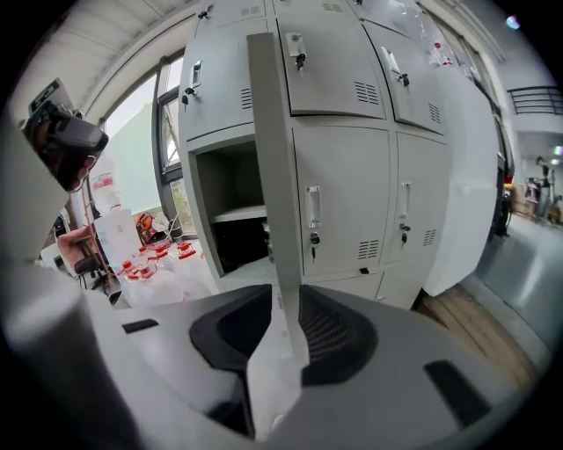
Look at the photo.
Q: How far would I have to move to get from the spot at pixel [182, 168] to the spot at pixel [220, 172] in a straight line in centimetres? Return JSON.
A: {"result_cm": 19}
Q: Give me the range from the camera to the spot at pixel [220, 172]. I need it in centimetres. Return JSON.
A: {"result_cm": 49}
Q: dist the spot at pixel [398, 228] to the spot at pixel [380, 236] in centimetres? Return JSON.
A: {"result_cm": 8}
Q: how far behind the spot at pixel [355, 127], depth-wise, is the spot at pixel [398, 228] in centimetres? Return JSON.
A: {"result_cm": 8}
